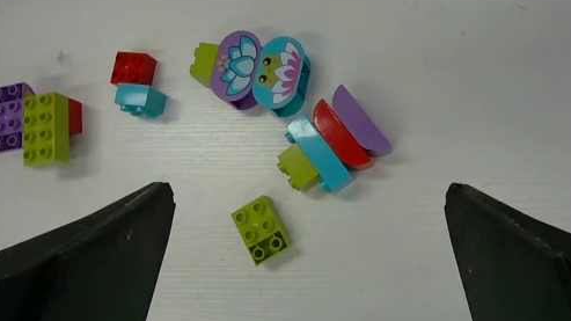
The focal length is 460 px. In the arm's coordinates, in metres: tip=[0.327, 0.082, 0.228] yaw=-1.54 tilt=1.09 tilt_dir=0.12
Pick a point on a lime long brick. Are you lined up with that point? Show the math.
Lime long brick: at (45, 129)
Going straight down, the gripper lands at: (362, 219)
Error right in the image ≈ -0.268 m
Error up in the image ≈ 0.078 m
Image right, in the arm's axes = (cos(yaw), sin(yaw)) = (cos(-1.54), sin(-1.54)) = (0.031, -1.000)
Image up, in the arm's axes = (-sin(yaw), cos(yaw)) = (1.000, 0.031)
Move = error right × image right + error up × image up = -0.268 × (0.031, -1.000) + 0.078 × (1.000, 0.031) = (0.070, 0.270) m
Target = tip + move = (0.327, 0.082) + (0.070, 0.270) = (0.397, 0.352) m
Distance to move = √(0.070² + 0.270²) = 0.279 m
Lined up (within 0.02 m)? 0.279 ≥ 0.02, so no
